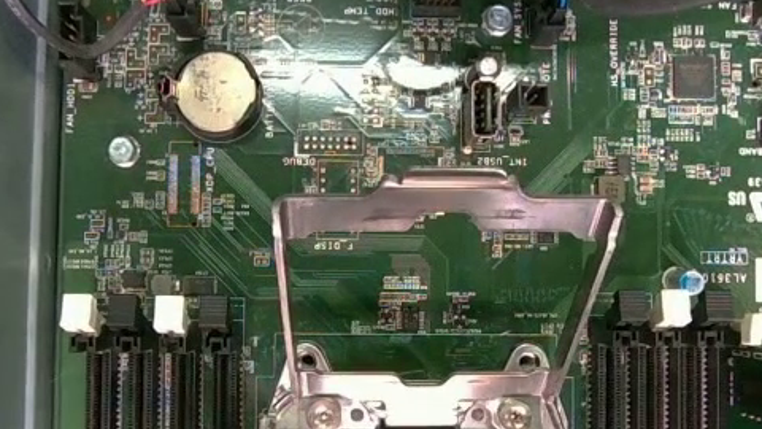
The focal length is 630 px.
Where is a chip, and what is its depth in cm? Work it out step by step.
Location: (696, 83)
Endpoints: (672, 77), (715, 77)
Size in pixels = 715 - 672 = 43 px
Physical size ~ 1.1 cm
Distance from the camera = focal length * physical size / size in pixels = 630 * 1.1 / 43 = 16.1 cm
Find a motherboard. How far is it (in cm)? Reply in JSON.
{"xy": [719, 396], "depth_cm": 15.4}
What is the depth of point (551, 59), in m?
0.162
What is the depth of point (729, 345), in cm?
15.1
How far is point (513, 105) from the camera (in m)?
0.156
